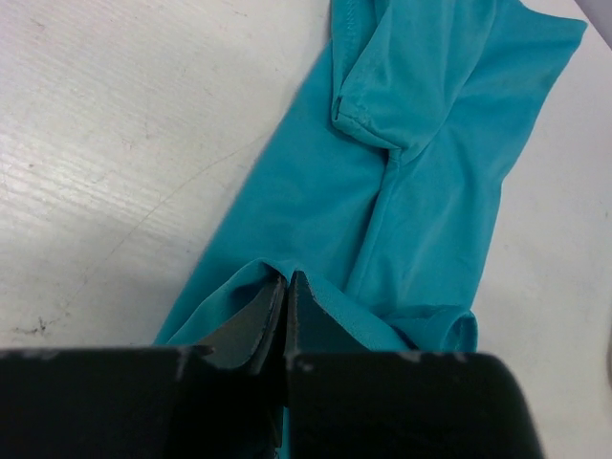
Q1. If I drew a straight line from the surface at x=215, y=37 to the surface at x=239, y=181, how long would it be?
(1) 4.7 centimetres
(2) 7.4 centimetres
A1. 2

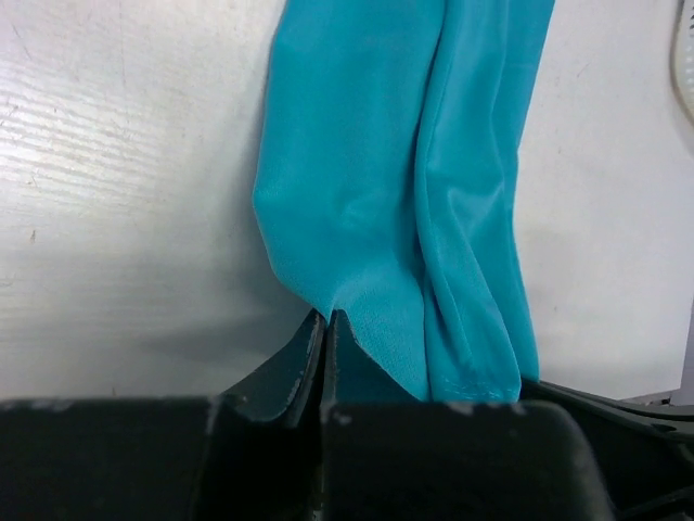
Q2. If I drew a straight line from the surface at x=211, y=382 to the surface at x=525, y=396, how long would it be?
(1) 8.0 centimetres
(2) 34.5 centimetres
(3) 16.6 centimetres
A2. 3

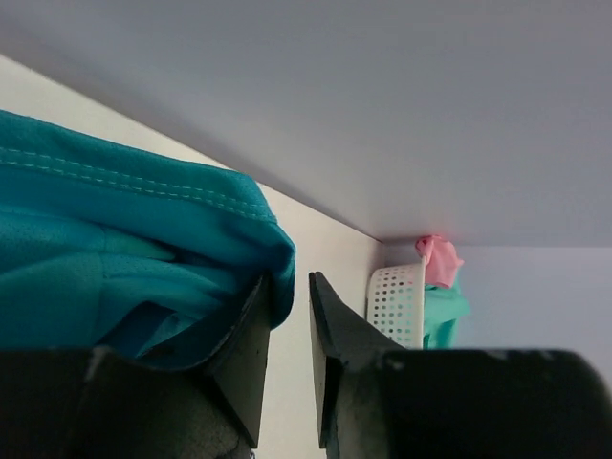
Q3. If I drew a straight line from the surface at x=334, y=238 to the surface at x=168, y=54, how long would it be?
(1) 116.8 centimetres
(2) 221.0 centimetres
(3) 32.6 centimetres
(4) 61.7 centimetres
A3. 3

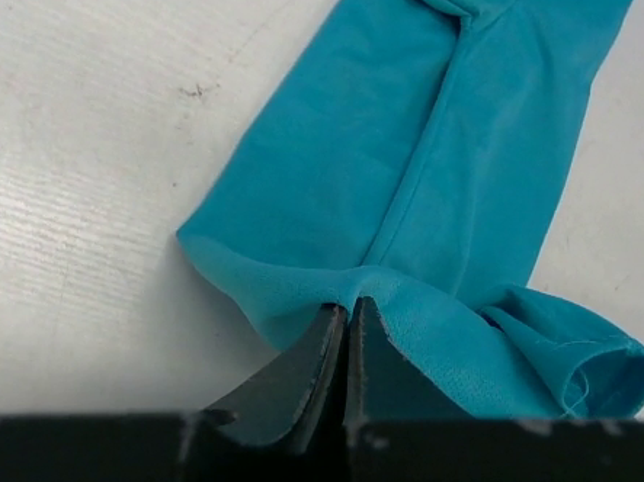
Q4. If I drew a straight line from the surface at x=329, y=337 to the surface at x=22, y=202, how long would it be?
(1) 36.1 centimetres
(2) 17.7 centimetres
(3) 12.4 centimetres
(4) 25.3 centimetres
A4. 2

